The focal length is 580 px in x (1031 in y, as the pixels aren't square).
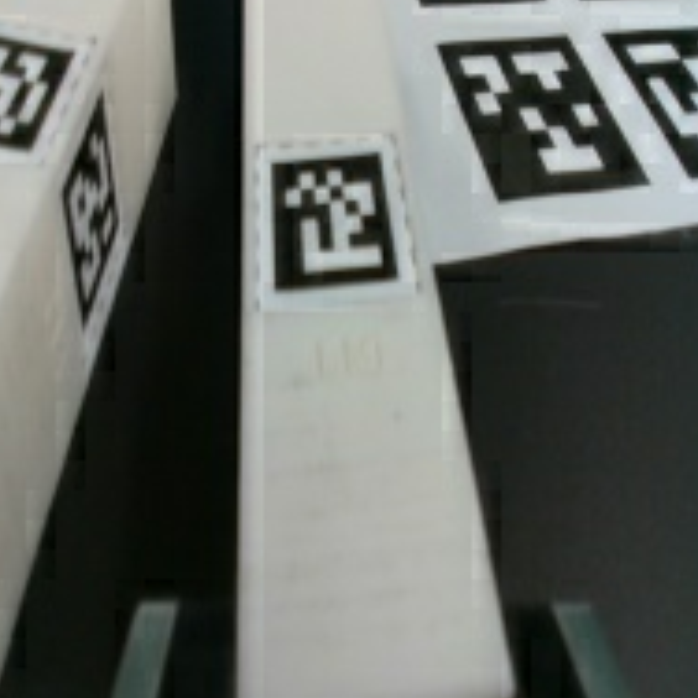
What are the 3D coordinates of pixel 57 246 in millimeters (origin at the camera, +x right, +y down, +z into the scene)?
(-52, -10, 103)

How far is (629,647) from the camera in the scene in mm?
108

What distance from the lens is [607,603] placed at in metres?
0.111

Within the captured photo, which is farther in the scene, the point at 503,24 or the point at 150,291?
the point at 503,24

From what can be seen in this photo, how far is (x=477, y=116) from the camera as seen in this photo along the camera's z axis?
176 millimetres

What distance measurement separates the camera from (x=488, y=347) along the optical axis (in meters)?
0.136

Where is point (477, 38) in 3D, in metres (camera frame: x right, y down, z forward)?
(0.043, -0.058, 0.196)

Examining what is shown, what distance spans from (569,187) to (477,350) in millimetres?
51

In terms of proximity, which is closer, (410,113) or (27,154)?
(27,154)

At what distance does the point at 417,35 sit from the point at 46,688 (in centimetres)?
15.2

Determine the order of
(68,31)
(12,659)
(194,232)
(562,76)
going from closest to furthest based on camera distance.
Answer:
1. (12,659)
2. (68,31)
3. (194,232)
4. (562,76)

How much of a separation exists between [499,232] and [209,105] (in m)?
0.083

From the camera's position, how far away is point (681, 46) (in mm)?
209

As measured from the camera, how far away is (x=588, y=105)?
185mm

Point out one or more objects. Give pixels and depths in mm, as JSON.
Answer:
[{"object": "marker board", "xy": [595, 94], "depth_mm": 188}]

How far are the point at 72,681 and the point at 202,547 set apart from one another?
0.024m

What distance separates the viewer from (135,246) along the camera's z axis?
139mm

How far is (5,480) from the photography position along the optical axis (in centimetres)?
9.1
